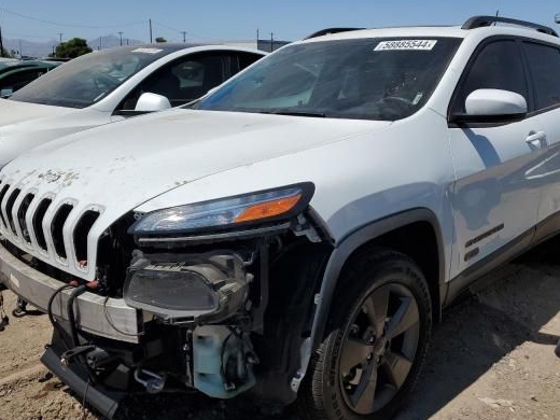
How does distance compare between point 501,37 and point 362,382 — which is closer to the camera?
point 362,382

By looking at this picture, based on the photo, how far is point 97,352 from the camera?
2.19 metres

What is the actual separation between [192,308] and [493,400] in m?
1.75

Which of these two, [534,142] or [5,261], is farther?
[534,142]

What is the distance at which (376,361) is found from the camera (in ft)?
8.19

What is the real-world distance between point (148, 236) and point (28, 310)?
4.25ft

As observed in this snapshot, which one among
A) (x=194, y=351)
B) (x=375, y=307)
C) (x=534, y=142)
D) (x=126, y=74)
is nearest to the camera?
(x=194, y=351)

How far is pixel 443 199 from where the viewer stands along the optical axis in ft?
8.65

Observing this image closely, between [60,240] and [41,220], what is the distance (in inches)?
7.1

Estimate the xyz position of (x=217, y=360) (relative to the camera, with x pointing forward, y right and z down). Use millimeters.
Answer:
(2021, -215, 514)

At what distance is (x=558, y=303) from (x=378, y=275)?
2.35 m

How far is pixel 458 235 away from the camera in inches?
110

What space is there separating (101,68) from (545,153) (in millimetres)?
3923

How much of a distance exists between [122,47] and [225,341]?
4.55m

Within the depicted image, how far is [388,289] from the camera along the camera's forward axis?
2447 millimetres

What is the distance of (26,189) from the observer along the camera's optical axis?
2.57 meters

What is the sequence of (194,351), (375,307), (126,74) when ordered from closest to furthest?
(194,351)
(375,307)
(126,74)

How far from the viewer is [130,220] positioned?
2.10 m

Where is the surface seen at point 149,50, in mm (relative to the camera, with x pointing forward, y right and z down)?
(5546, -1223, -1497)

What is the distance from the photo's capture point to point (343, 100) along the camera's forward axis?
3.05m

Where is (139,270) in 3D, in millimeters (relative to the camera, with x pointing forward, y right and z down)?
(1990, -471, 204)

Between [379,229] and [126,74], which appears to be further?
[126,74]

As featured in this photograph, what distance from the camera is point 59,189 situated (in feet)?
7.78
